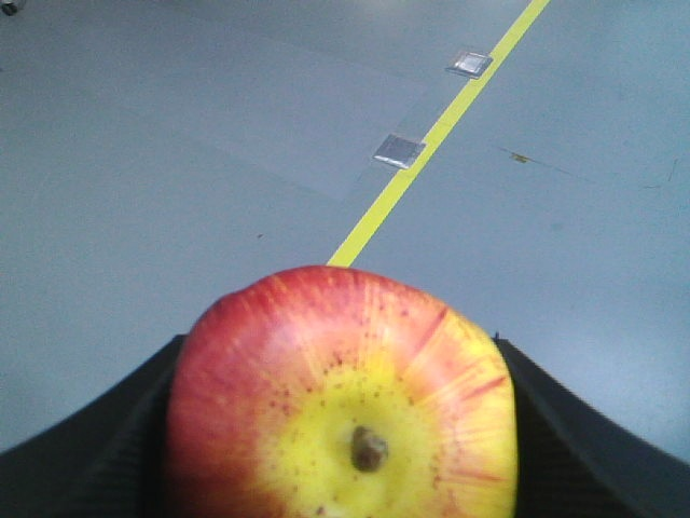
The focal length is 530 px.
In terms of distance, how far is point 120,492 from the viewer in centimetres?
7.9

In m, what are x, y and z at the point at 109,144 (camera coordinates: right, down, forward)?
(-0.763, -0.313, 1.751)

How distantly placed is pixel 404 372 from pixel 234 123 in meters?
1.74

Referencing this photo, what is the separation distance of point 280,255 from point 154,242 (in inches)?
14.41

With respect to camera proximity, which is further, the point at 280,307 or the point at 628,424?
the point at 628,424

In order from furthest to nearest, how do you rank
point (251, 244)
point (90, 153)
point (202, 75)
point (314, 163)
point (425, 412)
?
point (202, 75), point (90, 153), point (314, 163), point (251, 244), point (425, 412)

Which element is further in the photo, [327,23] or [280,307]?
[327,23]

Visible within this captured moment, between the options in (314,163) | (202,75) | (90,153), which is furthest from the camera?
(202,75)

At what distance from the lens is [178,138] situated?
1.73 metres

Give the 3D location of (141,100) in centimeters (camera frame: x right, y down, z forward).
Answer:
(-70.6, -48.6, 187.9)

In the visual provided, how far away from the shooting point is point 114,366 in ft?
4.13

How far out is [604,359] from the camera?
44.15 inches

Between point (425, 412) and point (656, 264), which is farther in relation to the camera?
point (656, 264)

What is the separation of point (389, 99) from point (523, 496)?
1708mm

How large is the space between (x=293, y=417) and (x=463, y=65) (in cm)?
184.8

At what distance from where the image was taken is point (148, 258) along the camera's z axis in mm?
1443

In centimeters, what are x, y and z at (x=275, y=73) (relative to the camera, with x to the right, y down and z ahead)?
(-24.1, -58.4, 188.3)

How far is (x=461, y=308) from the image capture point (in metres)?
1.24

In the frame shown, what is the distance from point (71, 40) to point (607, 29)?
2.02m

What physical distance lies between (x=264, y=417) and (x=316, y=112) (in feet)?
5.58

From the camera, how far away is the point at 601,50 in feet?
5.71

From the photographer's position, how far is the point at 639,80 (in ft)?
5.36

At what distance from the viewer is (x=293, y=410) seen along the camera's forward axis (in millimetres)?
92
